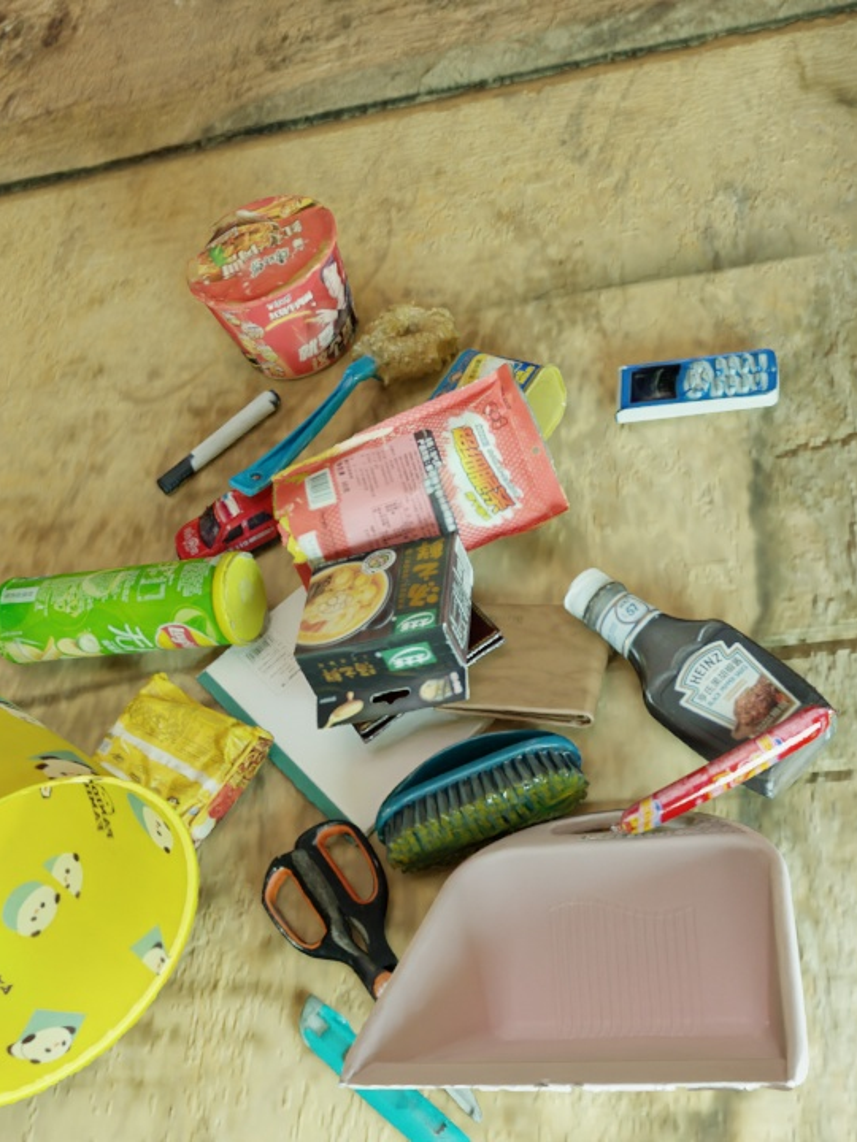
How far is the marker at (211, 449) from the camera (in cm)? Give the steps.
Edges: (160, 490), (278, 394)
True span across the view ≈ 13.1 cm
Span in the image = √((278 − 160)² + (490 − 394)²) = 152 px
Focal length ≈ 1460 px
Distance from the camera = focal length × true span ÷ span in the image = 1460 × 13.1 ÷ 152 = 125.8 cm
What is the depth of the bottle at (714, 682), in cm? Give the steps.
Edges: (571, 581), (811, 764)
True span across the view ≈ 19.8 cm
Span in the image = √((811 − 571)² + (764 − 581)²) = 302 px
Distance from the camera = focal length × true span ÷ span in the image = 1460 × 19.8 ÷ 302 = 95.7 cm
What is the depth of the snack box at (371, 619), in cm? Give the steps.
Edges: (382, 548), (382, 716)
True span across the view ≈ 11.7 cm
Span in the image = 716 − 548 = 168 px
Distance from the camera = focal length × true span ÷ span in the image = 1460 × 11.7 ÷ 168 = 101.7 cm
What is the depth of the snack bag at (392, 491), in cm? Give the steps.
Edges: (288, 551), (541, 433)
True span across the view ≈ 20.8 cm
Span in the image = √((541 − 288)² + (551 − 433)²) = 279 px
Distance from the camera = focal length × true span ÷ span in the image = 1460 × 20.8 ÷ 279 = 108.8 cm
